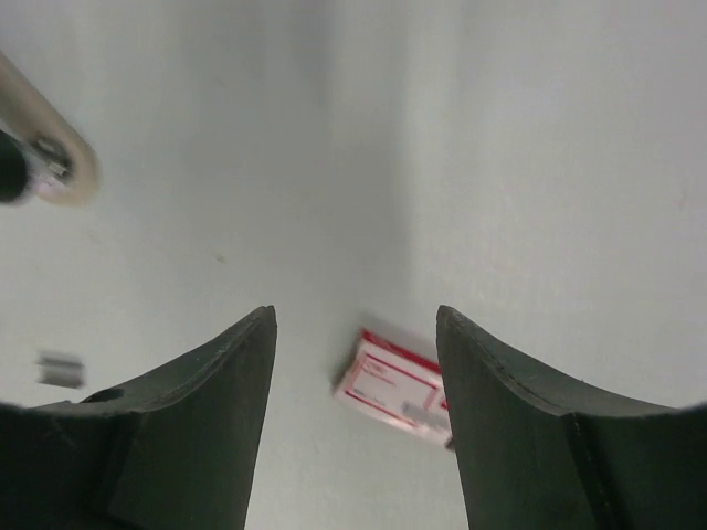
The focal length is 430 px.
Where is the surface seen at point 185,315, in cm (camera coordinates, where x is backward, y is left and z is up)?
(-23.3, 9.4, -2.5)

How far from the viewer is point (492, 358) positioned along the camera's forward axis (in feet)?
0.31

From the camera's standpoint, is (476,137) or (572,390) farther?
(476,137)

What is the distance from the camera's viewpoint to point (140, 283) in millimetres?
230

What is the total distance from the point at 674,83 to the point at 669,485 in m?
0.20

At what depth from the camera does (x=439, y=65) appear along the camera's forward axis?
191 mm

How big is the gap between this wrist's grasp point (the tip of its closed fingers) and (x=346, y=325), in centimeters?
7.9

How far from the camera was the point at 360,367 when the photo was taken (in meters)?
0.23

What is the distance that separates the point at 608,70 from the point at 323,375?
200 millimetres

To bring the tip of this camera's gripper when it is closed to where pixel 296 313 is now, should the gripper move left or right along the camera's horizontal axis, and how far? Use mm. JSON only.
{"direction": "left", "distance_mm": 31}

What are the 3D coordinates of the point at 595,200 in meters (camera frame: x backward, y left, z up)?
(-0.201, -0.111, 0.032)

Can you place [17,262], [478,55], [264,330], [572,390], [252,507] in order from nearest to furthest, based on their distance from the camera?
[572,390] < [264,330] < [478,55] < [17,262] < [252,507]

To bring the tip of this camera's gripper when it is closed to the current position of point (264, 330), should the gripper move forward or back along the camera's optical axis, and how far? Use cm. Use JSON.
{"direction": "back", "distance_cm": 1.8}

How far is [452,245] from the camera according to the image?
8.34 inches

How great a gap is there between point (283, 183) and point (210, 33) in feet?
0.24

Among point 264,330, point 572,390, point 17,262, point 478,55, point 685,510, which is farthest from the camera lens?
point 17,262

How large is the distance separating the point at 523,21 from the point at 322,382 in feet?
0.65

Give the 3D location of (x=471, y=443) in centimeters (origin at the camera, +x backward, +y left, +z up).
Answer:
(-10.4, -2.7, -4.2)

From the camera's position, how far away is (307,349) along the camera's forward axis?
23.3 cm

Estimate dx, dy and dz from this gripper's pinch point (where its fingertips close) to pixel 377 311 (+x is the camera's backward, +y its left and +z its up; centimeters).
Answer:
(-7.4, -1.1, -0.6)

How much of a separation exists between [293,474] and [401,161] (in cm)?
19.0

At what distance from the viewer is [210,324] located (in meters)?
0.23

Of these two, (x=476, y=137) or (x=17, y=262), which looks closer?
(x=476, y=137)

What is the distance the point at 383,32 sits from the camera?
0.19 metres

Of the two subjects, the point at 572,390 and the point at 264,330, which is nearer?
the point at 572,390

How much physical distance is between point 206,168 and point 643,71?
20.4cm

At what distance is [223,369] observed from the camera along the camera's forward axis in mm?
93
